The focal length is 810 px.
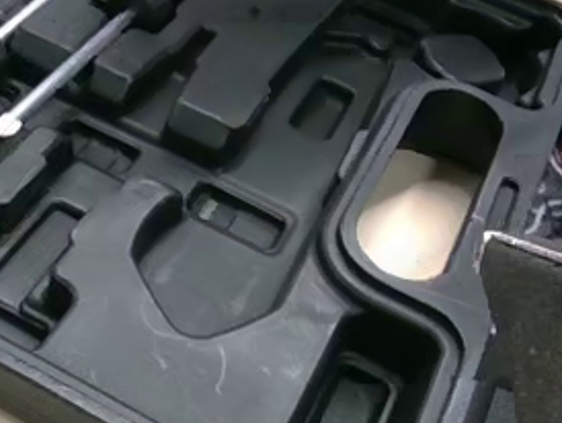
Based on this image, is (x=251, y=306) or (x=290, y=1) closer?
(x=251, y=306)

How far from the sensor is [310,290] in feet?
0.686

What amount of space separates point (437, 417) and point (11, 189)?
12.3 centimetres

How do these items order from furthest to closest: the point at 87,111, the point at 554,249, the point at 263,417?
1. the point at 87,111
2. the point at 263,417
3. the point at 554,249

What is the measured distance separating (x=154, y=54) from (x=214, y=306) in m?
0.086

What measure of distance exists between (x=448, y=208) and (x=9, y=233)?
0.141 m

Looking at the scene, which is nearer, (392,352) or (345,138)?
(392,352)

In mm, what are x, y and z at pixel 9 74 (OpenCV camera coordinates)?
(-85, -43, 250)

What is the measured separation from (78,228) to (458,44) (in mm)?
158

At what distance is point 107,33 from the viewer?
0.839ft

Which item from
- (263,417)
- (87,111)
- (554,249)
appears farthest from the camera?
(87,111)

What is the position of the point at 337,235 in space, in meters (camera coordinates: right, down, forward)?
(0.014, 0.007, 0.218)

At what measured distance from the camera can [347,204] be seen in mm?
228

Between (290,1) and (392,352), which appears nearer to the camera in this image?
(392,352)

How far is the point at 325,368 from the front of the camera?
197mm

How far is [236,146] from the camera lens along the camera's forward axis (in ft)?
0.813

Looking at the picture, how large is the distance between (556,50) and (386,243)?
9.4cm

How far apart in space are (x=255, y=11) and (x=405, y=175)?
0.247ft

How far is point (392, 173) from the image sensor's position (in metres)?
0.279

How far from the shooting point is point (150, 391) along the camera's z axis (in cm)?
18.2

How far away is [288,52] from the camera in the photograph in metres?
0.274

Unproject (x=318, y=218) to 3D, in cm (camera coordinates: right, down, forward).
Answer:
(1.0, 0.2, 24.1)

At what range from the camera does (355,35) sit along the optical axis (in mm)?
304
